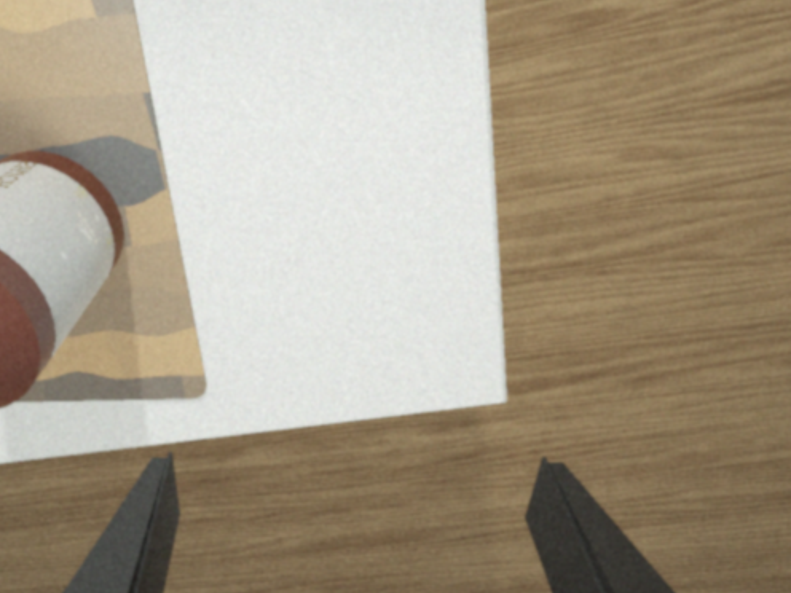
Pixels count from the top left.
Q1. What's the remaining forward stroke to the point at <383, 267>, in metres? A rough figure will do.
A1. 0.18 metres ahead.

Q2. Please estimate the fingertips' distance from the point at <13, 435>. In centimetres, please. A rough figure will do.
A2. Something like 31 centimetres.

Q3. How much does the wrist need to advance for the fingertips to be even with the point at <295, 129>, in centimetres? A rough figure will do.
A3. 19 centimetres.

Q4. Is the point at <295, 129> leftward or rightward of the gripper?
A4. I'd say left.

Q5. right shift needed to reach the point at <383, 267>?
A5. Yes

